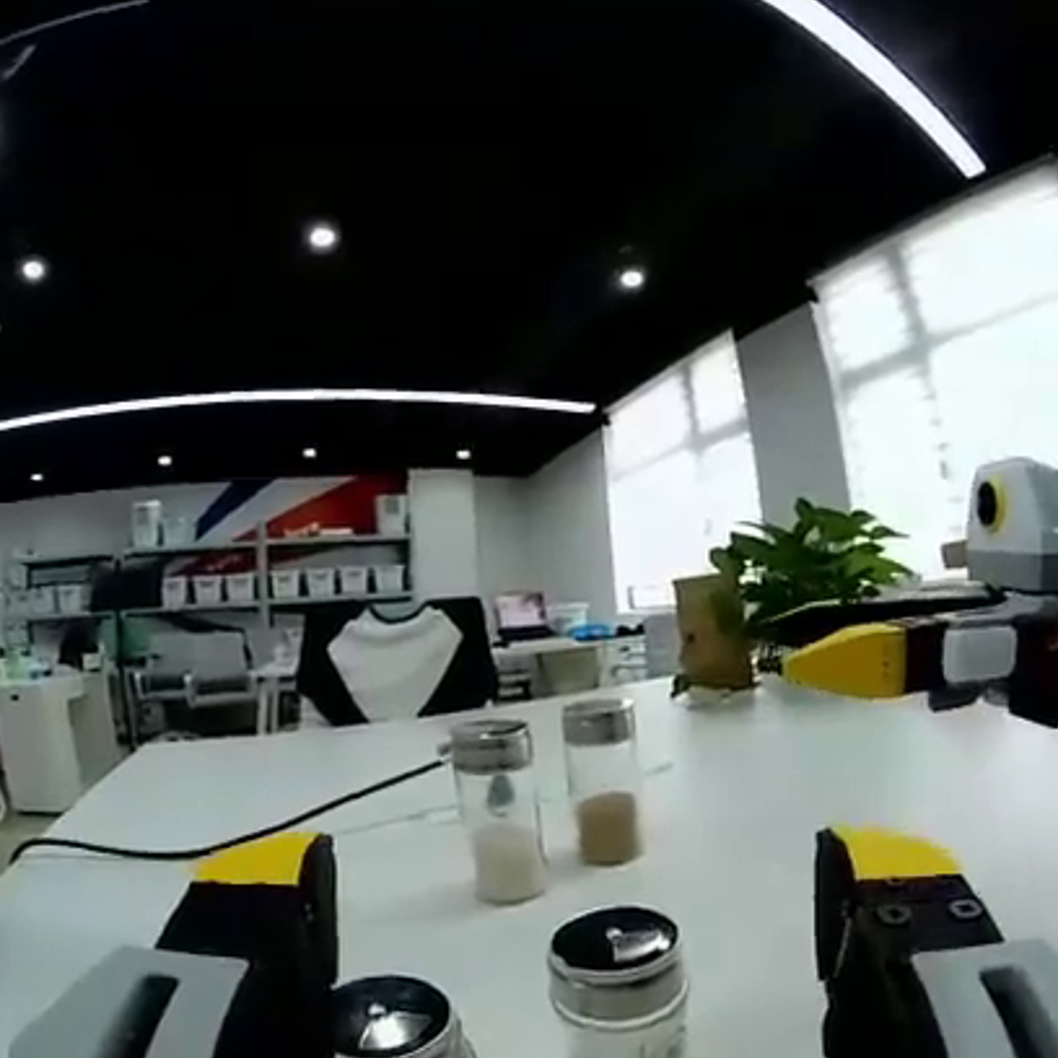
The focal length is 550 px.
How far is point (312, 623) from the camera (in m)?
1.200
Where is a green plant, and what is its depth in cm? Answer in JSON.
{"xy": [831, 553], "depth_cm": 90.3}
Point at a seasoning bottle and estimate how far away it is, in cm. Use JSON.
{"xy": [600, 727], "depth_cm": 38.8}
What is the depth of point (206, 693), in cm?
341.4
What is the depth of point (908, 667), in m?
0.180
